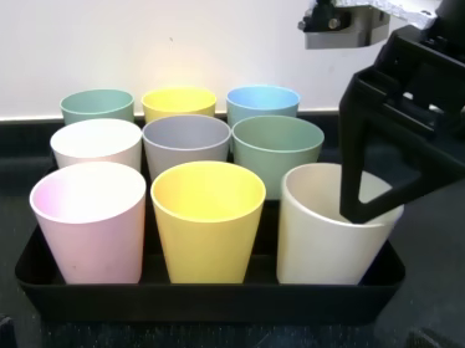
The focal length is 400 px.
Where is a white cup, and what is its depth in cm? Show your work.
Pixel: (328, 246)
Edge pixels: (280, 221), (392, 228)
Apparent size = sqrt((392 - 280)^2 + (228 - 221)^2) = 112 px
Physical size: about 6.7 cm
Depth = focal length * physical size / apparent size = 400 * 6.7 / 112 = 23.9 cm
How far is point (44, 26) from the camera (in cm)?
42.2
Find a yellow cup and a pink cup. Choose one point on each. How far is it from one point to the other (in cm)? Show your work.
Yellow cup: at (208, 194), depth: about 30.2 cm
Pink cup: at (88, 196), depth: about 29.2 cm
Offset in the image plane: about 8.7 cm
Depth offset = 30.2 - 29.2 = 1.0 cm
Total distance = sqrt(offset in the image plane^2 + depth offset^2) = sqrt(8.7^2 + 1.0^2) = 8.8 cm
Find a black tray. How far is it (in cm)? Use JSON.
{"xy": [260, 301], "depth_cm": 27.4}
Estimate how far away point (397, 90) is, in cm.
18.9
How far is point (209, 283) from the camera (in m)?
0.263
